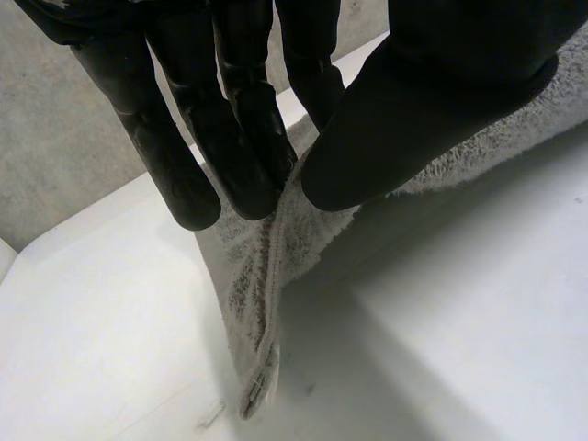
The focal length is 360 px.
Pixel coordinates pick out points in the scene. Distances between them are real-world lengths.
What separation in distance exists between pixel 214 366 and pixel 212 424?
0.04 metres

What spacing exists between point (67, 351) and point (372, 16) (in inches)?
30.42

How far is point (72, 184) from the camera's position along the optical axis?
627 mm

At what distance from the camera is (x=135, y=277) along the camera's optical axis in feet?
1.13

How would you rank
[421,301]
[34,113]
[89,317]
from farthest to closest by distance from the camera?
[34,113] → [89,317] → [421,301]

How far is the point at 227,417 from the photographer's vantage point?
18.5cm

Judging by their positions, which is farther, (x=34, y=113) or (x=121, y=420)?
(x=34, y=113)

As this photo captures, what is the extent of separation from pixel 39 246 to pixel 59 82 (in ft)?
0.87

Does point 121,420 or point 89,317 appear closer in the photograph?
point 121,420

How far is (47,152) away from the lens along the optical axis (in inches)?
23.43

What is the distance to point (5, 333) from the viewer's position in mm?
369

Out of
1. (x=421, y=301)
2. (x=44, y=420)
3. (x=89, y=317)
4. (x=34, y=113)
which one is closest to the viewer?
(x=421, y=301)

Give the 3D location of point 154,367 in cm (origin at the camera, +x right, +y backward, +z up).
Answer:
(-9.1, -23.4, -9.4)

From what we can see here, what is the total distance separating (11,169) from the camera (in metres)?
0.58

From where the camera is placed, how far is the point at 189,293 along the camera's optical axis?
285 mm

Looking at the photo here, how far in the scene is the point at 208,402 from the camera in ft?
0.65

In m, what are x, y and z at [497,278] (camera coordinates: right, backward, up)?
(0.102, -0.180, -0.028)

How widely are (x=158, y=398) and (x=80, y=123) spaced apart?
0.55 metres

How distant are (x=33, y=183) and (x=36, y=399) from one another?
471 mm

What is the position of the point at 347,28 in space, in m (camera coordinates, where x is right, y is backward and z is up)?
(0.107, -0.725, 0.394)

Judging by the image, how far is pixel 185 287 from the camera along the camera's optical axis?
0.968 feet

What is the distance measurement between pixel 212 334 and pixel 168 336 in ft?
0.13

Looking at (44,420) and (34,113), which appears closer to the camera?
(44,420)
